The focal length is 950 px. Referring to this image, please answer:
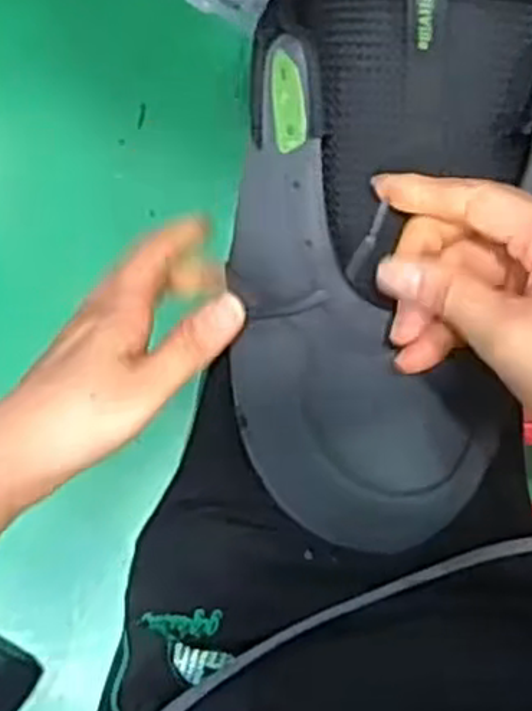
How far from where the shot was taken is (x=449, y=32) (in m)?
0.36

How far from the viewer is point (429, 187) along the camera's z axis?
13.67 inches

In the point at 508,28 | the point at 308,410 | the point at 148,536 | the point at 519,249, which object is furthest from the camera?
the point at 148,536

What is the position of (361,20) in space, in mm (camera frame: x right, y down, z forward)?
(38, -135, 371)

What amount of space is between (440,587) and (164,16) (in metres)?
0.63

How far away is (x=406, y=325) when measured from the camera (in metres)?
0.36

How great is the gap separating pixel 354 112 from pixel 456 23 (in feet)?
0.18

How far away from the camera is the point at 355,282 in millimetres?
384

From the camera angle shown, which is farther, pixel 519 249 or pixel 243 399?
pixel 243 399

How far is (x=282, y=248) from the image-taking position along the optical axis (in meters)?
0.40

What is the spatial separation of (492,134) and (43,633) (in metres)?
0.77

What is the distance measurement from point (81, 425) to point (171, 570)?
0.387 feet

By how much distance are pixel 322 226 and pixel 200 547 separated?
0.559 feet

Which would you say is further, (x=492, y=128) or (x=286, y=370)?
(x=286, y=370)

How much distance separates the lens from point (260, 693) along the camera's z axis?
1.285 feet

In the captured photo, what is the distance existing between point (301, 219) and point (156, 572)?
0.678 ft

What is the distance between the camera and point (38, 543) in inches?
39.18

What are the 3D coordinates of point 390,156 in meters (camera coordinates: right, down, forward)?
(0.051, -0.081, 0.378)

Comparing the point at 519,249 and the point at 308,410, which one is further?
the point at 308,410

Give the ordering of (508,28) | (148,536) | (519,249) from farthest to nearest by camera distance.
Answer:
(148,536) > (508,28) > (519,249)

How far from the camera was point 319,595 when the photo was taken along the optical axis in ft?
1.39

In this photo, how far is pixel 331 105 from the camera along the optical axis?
377 millimetres

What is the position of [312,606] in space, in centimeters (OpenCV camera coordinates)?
(2.1, 10.8, 42.4)
